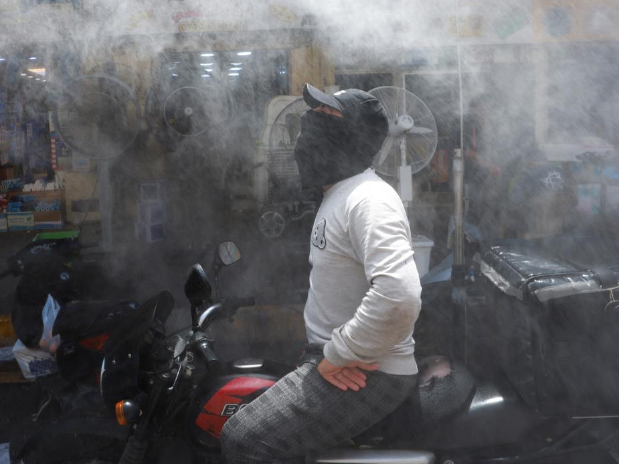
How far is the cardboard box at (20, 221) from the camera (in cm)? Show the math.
Edge pixels: (7, 221), (34, 221)
Real size ≈ 36.9 cm
Apparent size = 34 − 7 = 27 px
Focal length ≈ 640 px
Distance from the camera = focal length × real size / apparent size = 640 × 36.9 / 27 = 874.7 cm
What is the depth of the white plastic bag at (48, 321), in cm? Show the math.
Edge pixels: (53, 297), (48, 352)
Real size ≈ 28.0 cm
Apparent size = √((53 − 48)² + (352 − 297)²) = 55 px
Distance from the camera = focal length × real size / apparent size = 640 × 28.0 / 55 = 325.8 cm
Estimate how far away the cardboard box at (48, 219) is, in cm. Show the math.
Edge pixels: (33, 220), (63, 219)
Real size ≈ 38.8 cm
Apparent size = √((63 − 33)² + (220 − 219)²) = 30 px
Distance from the camera = focal length × real size / apparent size = 640 × 38.8 / 30 = 827.7 cm
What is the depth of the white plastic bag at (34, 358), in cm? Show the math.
Edge pixels: (14, 359), (55, 359)
Real size ≈ 20.9 cm
Apparent size = 55 − 14 = 41 px
Distance from the camera = focal length × real size / apparent size = 640 × 20.9 / 41 = 326.2 cm
